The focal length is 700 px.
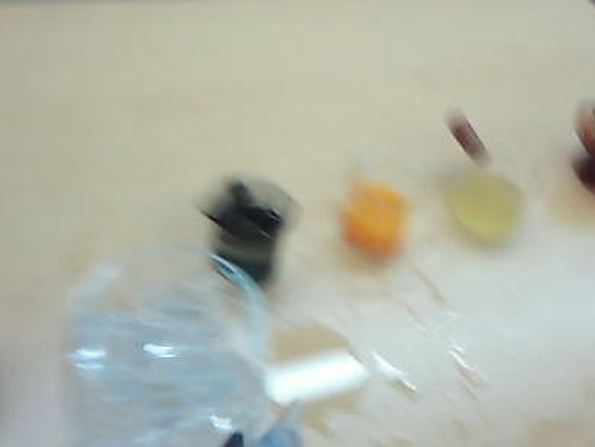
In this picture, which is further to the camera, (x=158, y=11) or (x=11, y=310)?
(x=158, y=11)

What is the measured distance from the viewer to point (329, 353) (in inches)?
19.26

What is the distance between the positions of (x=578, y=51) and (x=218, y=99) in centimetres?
46.4

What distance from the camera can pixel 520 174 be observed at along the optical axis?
0.660m

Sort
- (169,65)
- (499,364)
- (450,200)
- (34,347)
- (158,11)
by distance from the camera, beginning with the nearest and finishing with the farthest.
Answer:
(34,347)
(499,364)
(450,200)
(169,65)
(158,11)

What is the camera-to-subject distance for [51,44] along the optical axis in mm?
671

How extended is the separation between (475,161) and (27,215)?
39.4 centimetres

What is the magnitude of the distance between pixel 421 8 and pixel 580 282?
42.0 cm

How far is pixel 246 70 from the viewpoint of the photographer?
697 millimetres

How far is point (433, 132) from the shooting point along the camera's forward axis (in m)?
0.681

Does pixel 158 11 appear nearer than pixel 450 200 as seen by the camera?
No

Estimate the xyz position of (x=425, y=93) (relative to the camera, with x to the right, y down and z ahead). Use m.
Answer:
(0.134, -0.136, 0.723)

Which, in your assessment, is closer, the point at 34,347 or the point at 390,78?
the point at 34,347

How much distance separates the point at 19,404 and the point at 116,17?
1.415 ft

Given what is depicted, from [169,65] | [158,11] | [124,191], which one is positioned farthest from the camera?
[158,11]

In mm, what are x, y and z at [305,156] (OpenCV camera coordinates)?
(7, -60, 624)

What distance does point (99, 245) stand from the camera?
1.706 feet

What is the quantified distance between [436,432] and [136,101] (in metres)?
0.383

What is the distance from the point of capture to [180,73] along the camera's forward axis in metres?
0.675

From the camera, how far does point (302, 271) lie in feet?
1.757

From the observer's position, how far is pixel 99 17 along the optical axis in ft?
2.345

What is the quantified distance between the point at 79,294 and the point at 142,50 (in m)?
0.298

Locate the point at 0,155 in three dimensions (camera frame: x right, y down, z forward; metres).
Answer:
(-0.235, -0.054, 0.564)
